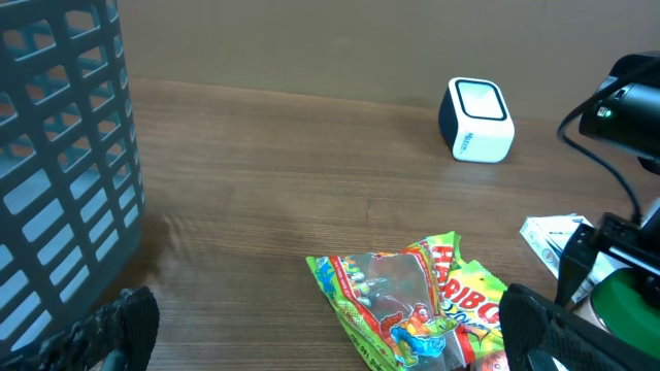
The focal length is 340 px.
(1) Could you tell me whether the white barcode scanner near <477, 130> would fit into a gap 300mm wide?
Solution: yes
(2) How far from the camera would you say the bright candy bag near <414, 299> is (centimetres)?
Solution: around 26.9cm
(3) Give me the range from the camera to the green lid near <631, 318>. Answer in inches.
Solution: around 9.4in
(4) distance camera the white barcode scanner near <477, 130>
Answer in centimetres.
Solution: around 48.4cm
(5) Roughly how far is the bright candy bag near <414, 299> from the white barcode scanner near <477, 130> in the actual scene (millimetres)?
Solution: around 312mm
